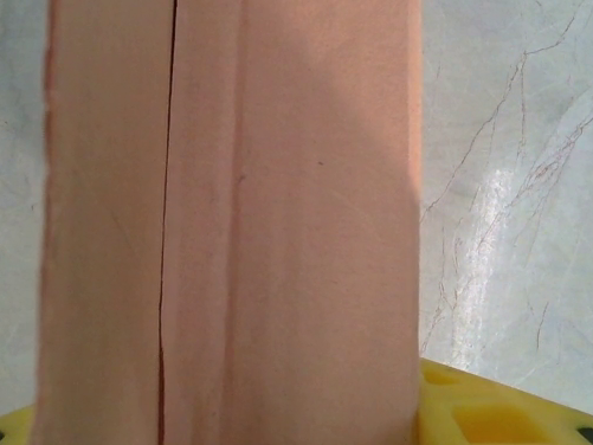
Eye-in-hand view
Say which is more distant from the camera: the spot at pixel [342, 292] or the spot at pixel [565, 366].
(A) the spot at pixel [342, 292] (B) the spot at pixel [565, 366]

B

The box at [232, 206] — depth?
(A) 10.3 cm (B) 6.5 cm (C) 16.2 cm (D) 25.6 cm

B

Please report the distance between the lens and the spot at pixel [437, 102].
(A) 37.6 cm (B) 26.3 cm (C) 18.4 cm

C

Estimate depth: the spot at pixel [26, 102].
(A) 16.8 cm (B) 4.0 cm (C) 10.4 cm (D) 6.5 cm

A

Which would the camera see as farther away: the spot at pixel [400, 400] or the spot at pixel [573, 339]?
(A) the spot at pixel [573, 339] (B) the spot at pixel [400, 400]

A

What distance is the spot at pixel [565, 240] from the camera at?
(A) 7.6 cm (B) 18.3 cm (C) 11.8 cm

B

